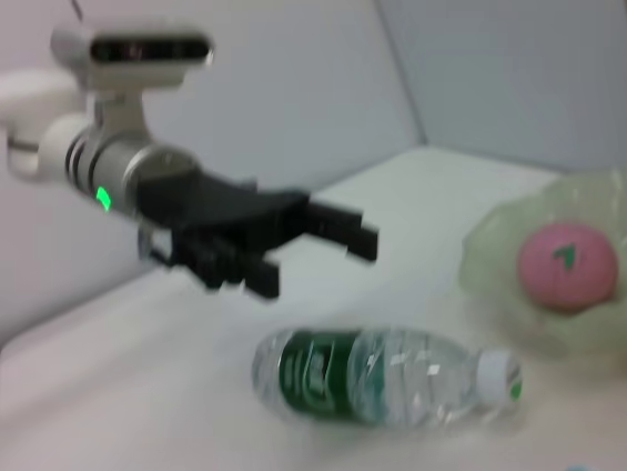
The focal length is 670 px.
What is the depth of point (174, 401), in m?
0.540
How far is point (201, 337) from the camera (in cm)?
62.9
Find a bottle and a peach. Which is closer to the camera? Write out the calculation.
Bottle: pixel (384, 373), depth ≈ 40.7 cm
Peach: pixel (566, 261), depth ≈ 45.3 cm
Comparison: 40.7 < 45.3
Answer: bottle
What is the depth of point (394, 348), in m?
0.414
